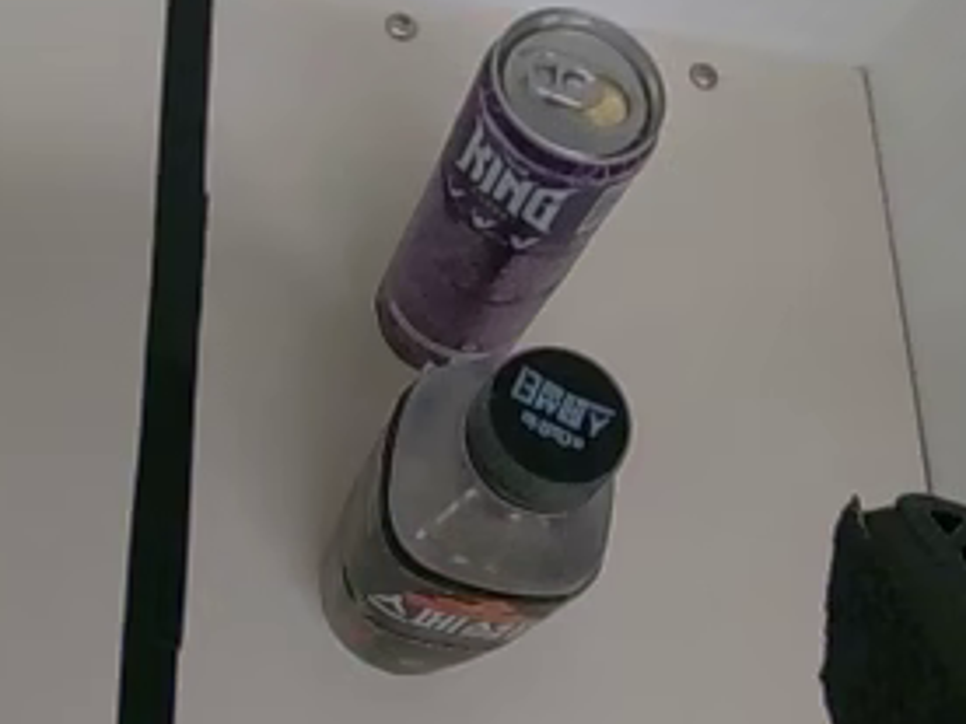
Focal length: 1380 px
> To grasp the black cap at (551, 428), what opening width is needed?
(1) 42 mm
(2) 115 mm
(3) 69 mm
(1)
> How far is it from the purple can at (561, 120) over to the black cap at (551, 428)?
(1) 50 mm
(2) 11 mm
(3) 23 mm
(4) 106 mm
(4)
